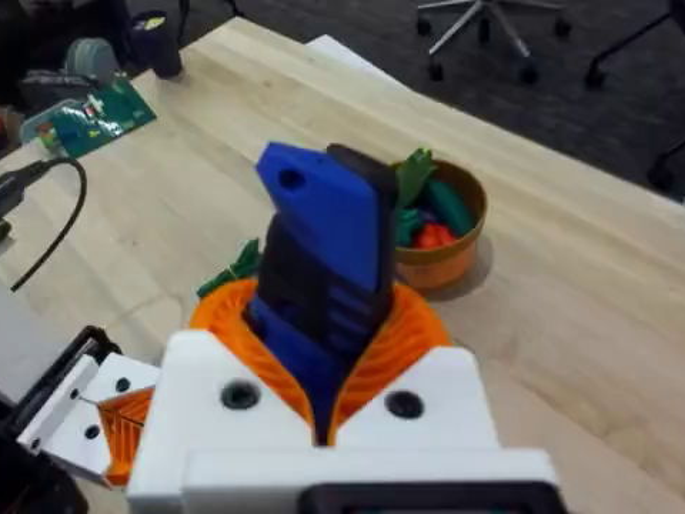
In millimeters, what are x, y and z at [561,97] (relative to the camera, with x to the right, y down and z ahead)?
(784, -574, 1921)

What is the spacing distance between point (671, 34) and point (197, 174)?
2087 mm

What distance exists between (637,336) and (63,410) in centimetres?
54.9

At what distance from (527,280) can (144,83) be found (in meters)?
0.74

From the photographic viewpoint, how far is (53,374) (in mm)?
374

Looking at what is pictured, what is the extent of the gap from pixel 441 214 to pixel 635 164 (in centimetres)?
139.7

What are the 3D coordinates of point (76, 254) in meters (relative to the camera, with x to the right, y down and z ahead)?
(-0.371, -0.003, 0.707)

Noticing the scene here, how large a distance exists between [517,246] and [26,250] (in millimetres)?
668

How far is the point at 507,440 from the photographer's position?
1.690 feet

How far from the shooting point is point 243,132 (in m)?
0.82

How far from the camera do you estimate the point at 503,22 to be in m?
2.04

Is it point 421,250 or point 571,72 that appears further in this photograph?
point 571,72

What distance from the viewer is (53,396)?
14.34 inches

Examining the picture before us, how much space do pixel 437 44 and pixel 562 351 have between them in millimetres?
1800

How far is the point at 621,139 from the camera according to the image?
176.9cm

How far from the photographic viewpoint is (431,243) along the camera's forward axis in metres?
0.58

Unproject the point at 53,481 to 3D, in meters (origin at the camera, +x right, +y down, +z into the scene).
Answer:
(-0.271, 0.211, 0.476)

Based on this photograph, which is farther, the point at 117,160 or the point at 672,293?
the point at 117,160

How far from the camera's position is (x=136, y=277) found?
0.67 meters

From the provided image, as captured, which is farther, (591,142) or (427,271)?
(591,142)

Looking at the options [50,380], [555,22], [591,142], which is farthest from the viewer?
[555,22]

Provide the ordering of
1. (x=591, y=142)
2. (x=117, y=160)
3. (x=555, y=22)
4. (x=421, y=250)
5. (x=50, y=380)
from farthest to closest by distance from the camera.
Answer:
(x=555, y=22)
(x=591, y=142)
(x=117, y=160)
(x=421, y=250)
(x=50, y=380)

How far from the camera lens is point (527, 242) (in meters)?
0.65
